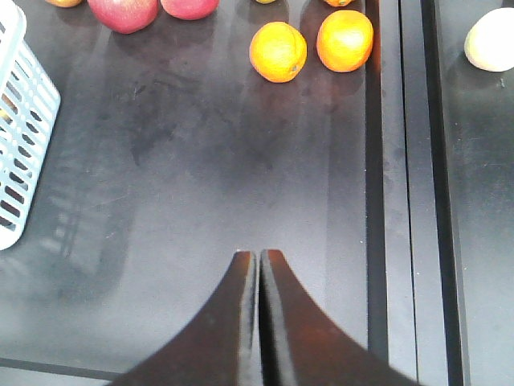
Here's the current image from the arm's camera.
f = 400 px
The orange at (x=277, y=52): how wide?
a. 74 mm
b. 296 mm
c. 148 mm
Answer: a.
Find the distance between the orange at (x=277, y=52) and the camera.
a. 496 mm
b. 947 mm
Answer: a.
